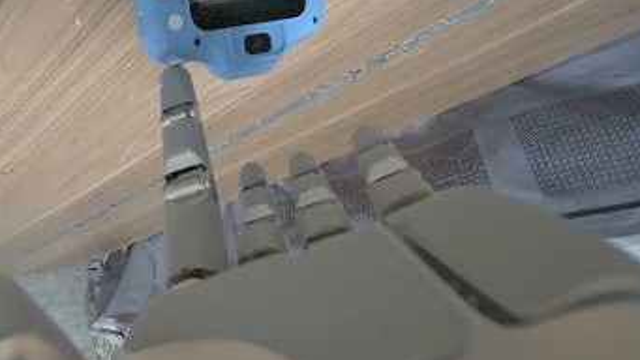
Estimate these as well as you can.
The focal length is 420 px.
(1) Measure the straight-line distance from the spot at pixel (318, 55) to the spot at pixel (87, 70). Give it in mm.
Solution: Approx. 172 millimetres.
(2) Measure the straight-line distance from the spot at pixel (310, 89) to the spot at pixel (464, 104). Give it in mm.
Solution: Approx. 281 millimetres.
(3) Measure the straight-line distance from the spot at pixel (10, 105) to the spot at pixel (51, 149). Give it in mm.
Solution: Approx. 82 millimetres.
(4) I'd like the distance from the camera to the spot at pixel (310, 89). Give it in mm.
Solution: Approx. 384 millimetres.
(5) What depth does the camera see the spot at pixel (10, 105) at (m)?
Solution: Approx. 0.230 metres.
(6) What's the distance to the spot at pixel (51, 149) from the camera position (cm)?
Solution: Approx. 30.6 centimetres.
